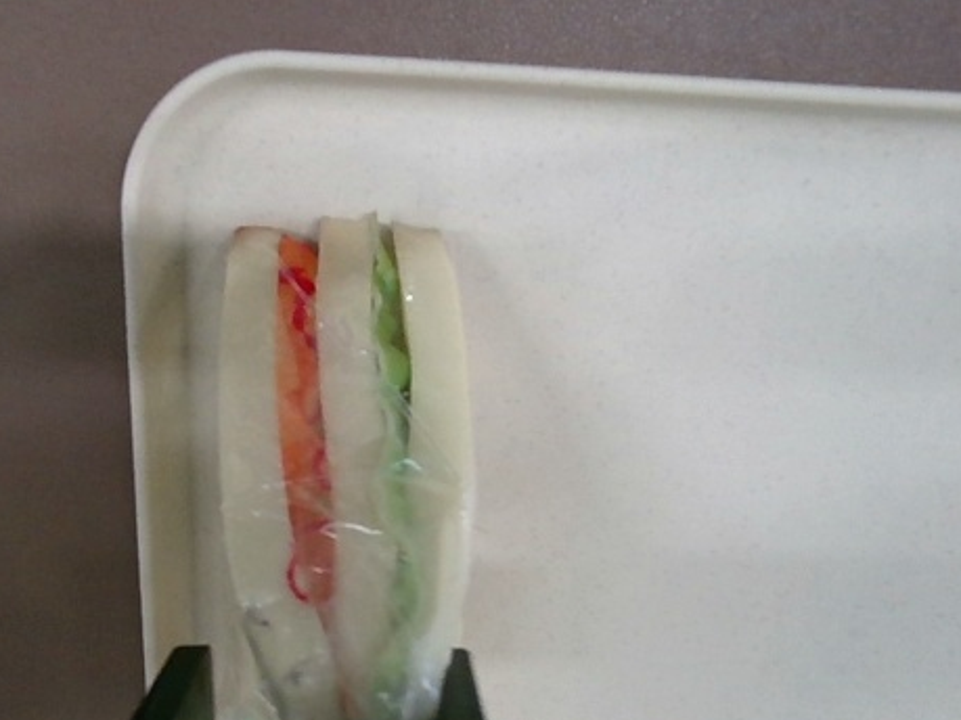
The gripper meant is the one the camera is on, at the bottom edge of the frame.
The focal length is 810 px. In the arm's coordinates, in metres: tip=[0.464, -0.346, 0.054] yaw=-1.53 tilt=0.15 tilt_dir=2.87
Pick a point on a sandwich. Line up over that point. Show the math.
Sandwich: pixel (348, 543)
Spot straight below the gripper: (324, 687)
Offset right in the image: about 0.007 m
Offset up in the image: about 0.039 m
Image right, in the arm's axes = (cos(yaw), sin(yaw)) = (cos(-1.53), sin(-1.53)) = (0.041, -0.999)
Image up, in the arm's axes = (-sin(yaw), cos(yaw)) = (0.999, 0.041)
Move = offset right * image right + offset up * image up = 0.007 * (0.041, -0.999) + 0.039 * (0.999, 0.041) = (0.039, -0.005) m
Target = tip + move = (0.464, -0.346) + (0.039, -0.005) = (0.503, -0.351) m
Length of the move = sqrt(0.039^2 + (-0.005)^2) = 0.039 m
Lined up already (within 0.02 m)? 0.039 >= 0.02, so no
